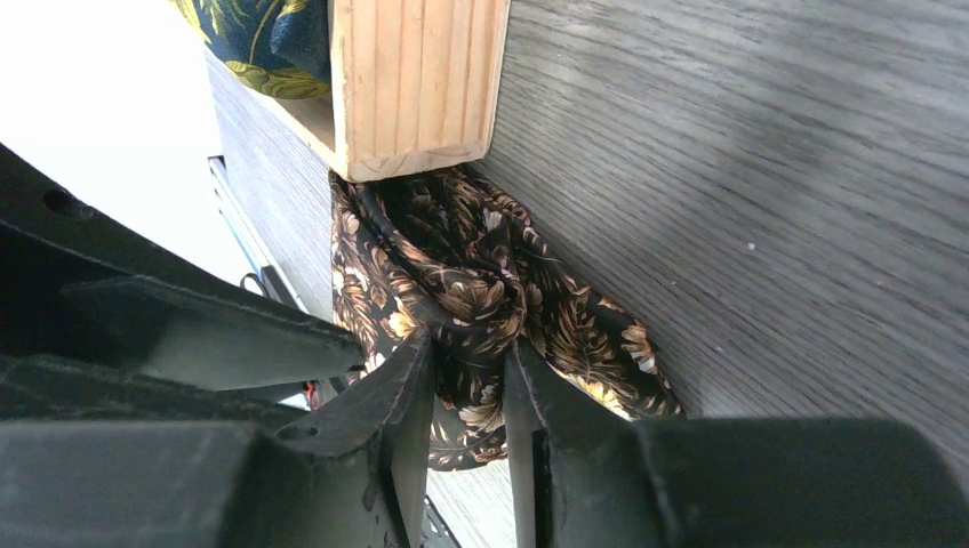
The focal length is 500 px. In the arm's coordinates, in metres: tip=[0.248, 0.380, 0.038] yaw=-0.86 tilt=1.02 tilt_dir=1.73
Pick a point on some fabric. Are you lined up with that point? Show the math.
Fabric: at (446, 263)
Going straight down, the gripper lands at: (534, 315)
Error right in the picture ≈ -0.003 m
Error up in the picture ≈ 0.025 m
Picture right, in the arm's axes = (cos(yaw), sin(yaw)) = (cos(-0.86), sin(-0.86)) = (0.652, -0.758)
Picture up, in the arm's axes = (-sin(yaw), cos(yaw)) = (0.758, 0.652)
Move = error right * picture right + error up * picture up = -0.003 * (0.652, -0.758) + 0.025 * (0.758, 0.652) = (0.017, 0.019) m
Goal = tip + move = (0.248, 0.380) + (0.017, 0.019) = (0.265, 0.399) m
Distance to move = sqrt(0.017^2 + 0.019^2) = 0.025 m
Lined up (within 0.02 m)? 0.025 >= 0.02, so no
